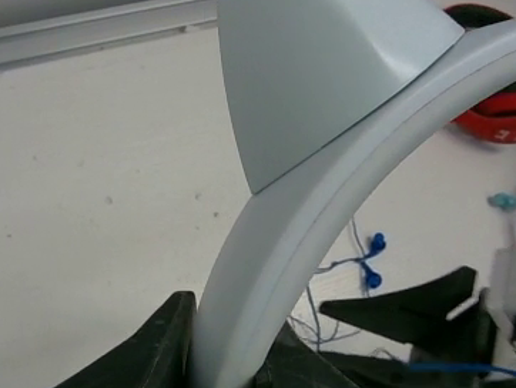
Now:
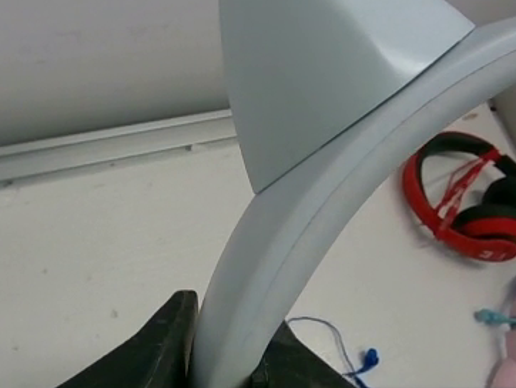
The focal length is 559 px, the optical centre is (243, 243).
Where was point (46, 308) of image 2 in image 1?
[38, 196]
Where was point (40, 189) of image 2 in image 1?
[25, 73]
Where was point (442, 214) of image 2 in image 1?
hidden
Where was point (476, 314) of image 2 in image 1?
[490, 199]
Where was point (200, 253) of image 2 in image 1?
[197, 137]
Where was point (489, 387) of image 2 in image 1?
[502, 272]
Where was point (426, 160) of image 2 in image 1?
hidden
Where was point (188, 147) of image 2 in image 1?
[182, 28]
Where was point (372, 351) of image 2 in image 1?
[379, 235]
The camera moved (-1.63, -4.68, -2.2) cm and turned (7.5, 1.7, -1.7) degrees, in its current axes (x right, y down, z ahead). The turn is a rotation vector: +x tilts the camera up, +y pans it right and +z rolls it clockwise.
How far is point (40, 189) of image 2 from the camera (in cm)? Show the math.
Same point in image 1: (25, 73)
Lens distortion: small
Corrected for the turn = (25, 73) rotated by (-7.5, -1.7, 1.7) degrees = (17, 142)
Parallax in y = 142 − 189 = -47 px
Pixels from centre = 142 − 243 = -101 px
Depth = (focal length × move down − pixels from centre × move ahead) ÷ parallax = (559 × (-4.68) − (-101) × (-2.2)) ÷ (-47) = (-2616.12 − 222.2) ÷ (-47) = -2838.32 ÷ (-47) = 60.4 cm
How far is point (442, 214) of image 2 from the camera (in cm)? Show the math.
Same point in image 1: hidden, so can't triangulate
Depth ≈ 72.3 cm
